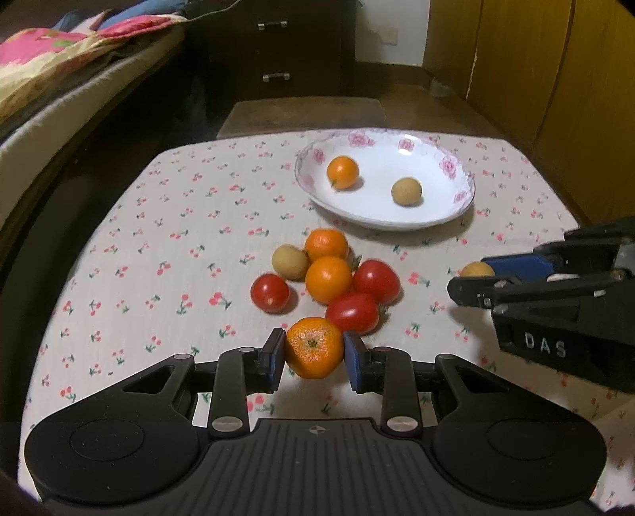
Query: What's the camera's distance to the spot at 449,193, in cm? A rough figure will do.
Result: 29 centimeters
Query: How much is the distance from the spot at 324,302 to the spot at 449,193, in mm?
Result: 185 millimeters
